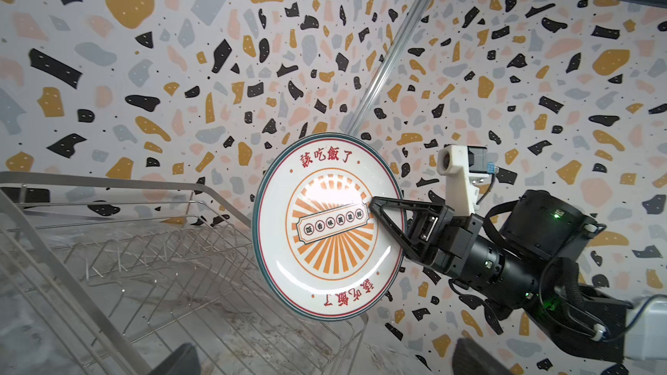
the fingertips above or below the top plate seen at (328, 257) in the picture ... below
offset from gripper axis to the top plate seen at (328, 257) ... 1 centimeter to the right and 8 centimeters down
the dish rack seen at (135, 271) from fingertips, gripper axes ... 29 centimeters to the left, 18 centimeters down and 27 centimeters forward
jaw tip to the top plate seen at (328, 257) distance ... 18 centimeters
